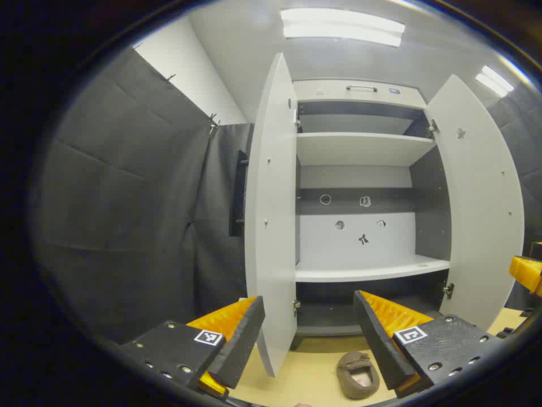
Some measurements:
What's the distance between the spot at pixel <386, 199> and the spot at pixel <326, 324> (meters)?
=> about 0.571 meters
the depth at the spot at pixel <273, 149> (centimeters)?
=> about 28.0 centimeters
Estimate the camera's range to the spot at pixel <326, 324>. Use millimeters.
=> about 420 millimeters
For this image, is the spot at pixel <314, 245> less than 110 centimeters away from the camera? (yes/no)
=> yes
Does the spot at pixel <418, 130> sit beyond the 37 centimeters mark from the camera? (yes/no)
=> yes
